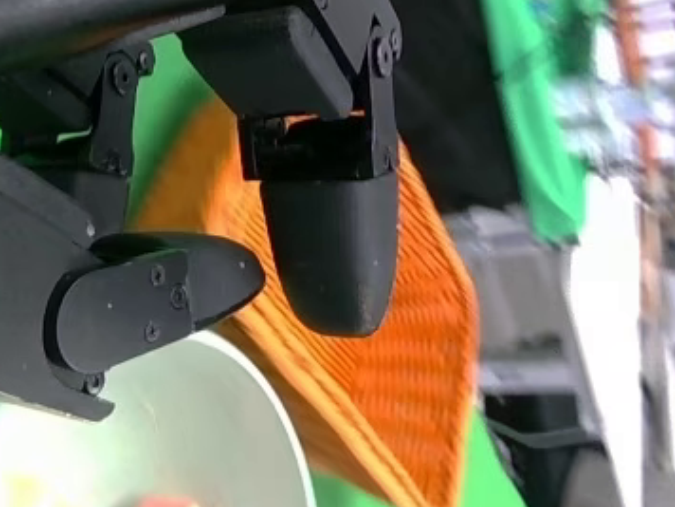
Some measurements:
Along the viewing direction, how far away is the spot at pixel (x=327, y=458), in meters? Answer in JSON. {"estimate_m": 0.440}
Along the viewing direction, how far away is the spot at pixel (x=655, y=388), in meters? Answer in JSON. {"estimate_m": 2.450}
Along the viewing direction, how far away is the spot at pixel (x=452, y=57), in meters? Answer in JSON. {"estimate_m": 0.918}
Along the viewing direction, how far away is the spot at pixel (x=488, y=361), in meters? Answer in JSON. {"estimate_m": 1.403}
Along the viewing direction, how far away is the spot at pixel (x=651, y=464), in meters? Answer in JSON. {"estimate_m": 2.148}
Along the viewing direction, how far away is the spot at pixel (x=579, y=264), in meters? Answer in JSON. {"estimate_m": 1.169}
